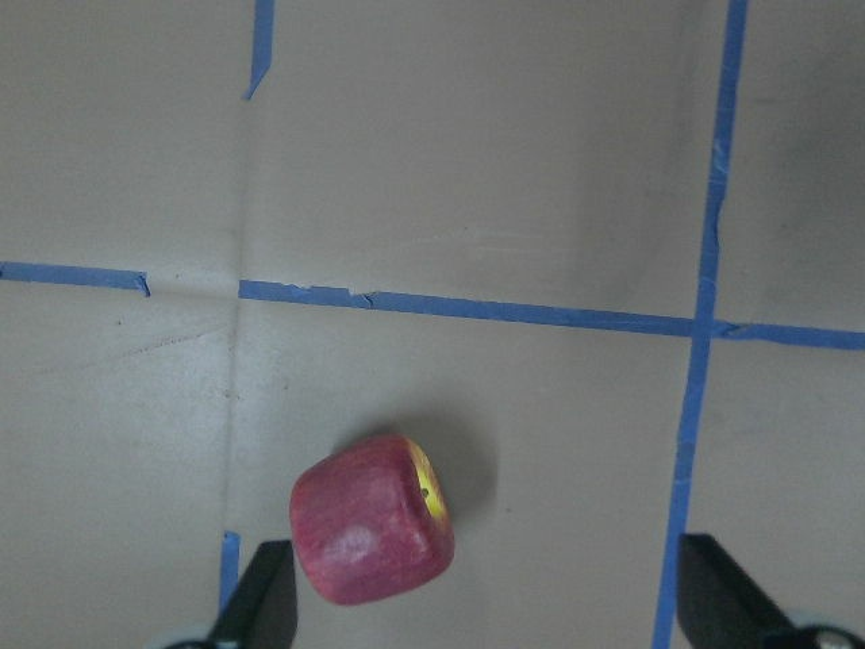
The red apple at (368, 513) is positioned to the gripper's left.
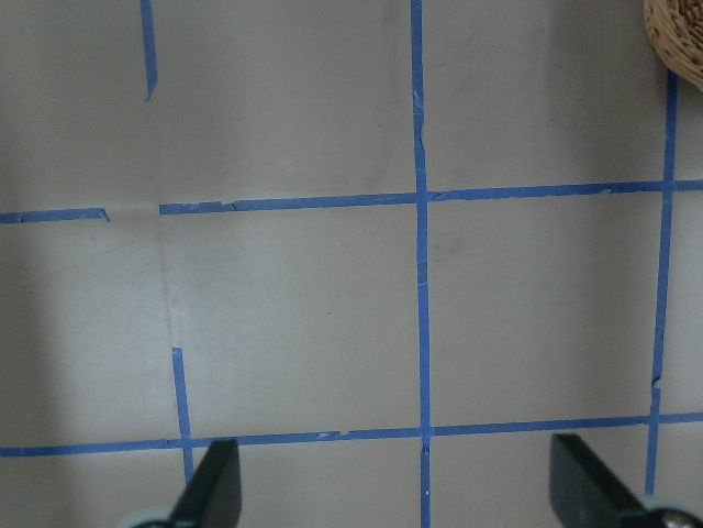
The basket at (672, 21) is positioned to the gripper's right.
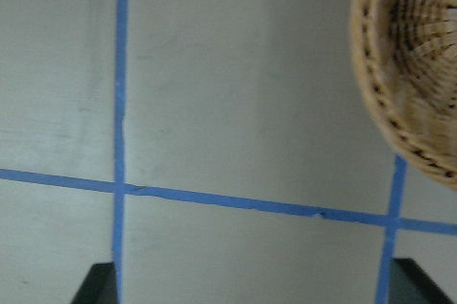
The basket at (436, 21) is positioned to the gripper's right.
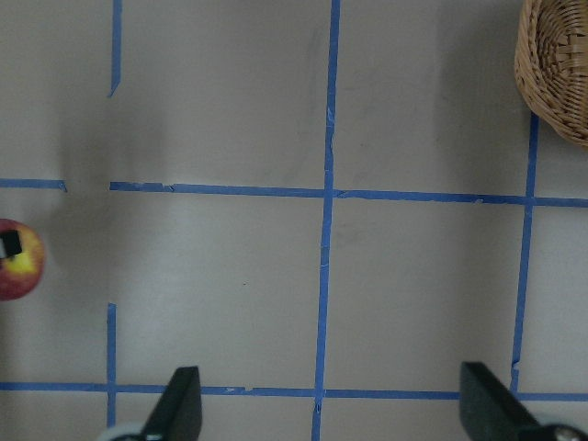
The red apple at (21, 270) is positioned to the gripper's left.
